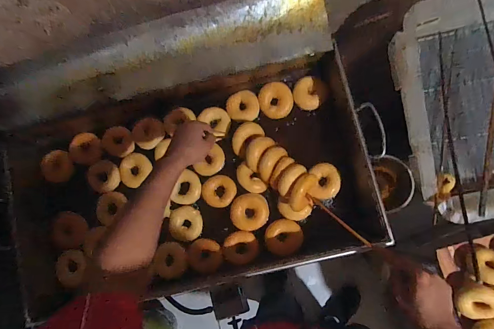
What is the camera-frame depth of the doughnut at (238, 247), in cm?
75.2
